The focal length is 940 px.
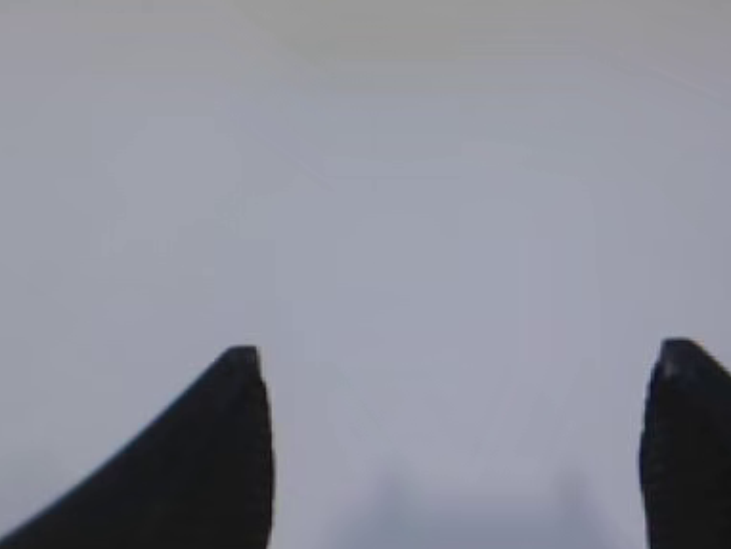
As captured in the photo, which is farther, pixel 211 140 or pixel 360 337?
pixel 211 140

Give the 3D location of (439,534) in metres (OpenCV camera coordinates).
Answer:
(0.026, 0.088, 0.330)

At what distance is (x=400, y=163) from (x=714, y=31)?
0.177m

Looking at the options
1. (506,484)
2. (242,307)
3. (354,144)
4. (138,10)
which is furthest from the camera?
(138,10)

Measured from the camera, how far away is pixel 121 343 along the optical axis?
1.226ft

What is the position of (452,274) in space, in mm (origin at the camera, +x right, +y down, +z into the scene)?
(35, 0, 382)

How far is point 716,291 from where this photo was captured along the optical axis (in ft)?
1.217

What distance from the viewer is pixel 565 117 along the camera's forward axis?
42.1 cm

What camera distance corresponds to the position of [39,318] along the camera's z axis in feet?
1.251

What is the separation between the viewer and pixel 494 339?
36.6 cm

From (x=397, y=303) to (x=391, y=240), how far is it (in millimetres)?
30

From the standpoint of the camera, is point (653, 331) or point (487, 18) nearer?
point (653, 331)

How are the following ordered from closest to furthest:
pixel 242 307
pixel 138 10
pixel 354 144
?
pixel 242 307 < pixel 354 144 < pixel 138 10

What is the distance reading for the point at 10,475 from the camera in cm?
35.0

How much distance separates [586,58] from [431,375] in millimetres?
183

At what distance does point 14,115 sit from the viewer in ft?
1.427

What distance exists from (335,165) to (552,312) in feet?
0.380

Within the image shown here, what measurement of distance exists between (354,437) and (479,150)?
0.141 m

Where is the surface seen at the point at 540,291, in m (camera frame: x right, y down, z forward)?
(0.070, 0.007, 0.375)

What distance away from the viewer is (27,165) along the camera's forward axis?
1.376 feet

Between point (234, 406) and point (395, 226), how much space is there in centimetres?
29.5

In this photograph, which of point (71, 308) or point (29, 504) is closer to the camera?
point (29, 504)

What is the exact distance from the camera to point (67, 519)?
8.5cm
